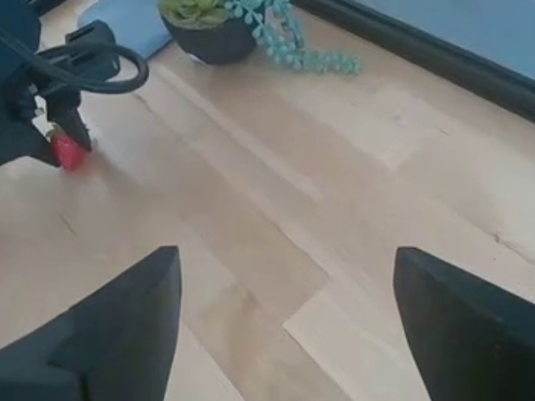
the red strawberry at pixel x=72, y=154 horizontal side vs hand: Left.
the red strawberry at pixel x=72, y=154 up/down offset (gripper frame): 7 cm down.
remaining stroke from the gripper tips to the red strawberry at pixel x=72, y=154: 34 cm.
